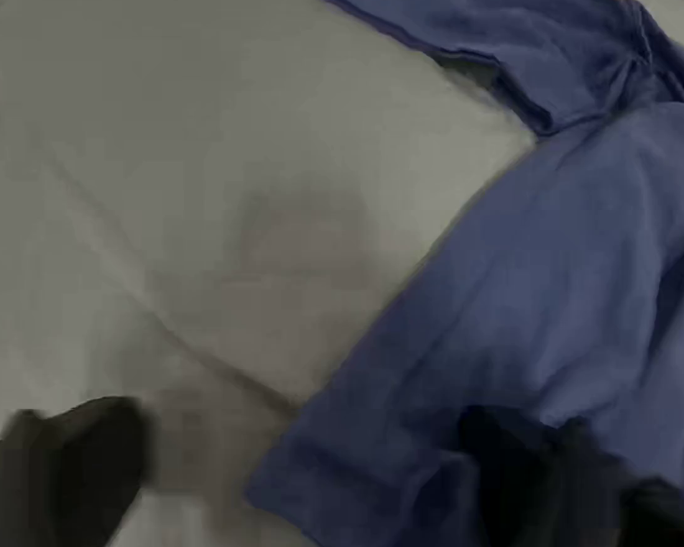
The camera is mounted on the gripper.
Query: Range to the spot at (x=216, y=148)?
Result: It's 12.4cm away.
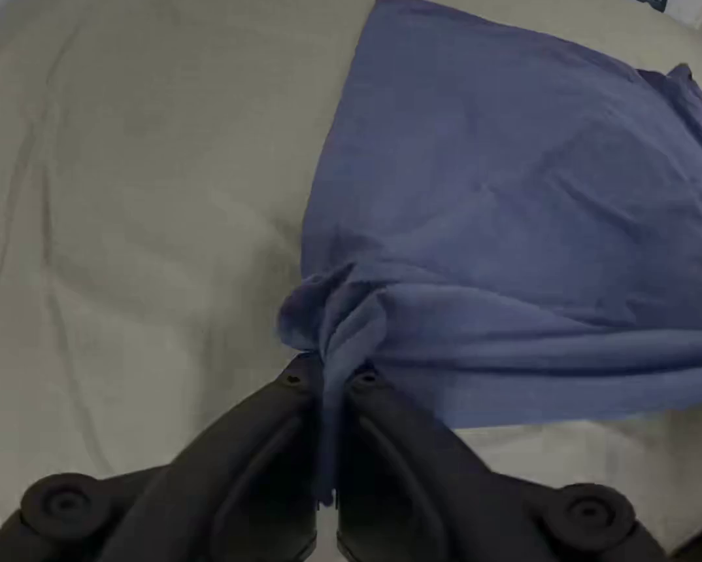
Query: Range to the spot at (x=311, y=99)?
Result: It's 27.3cm away.
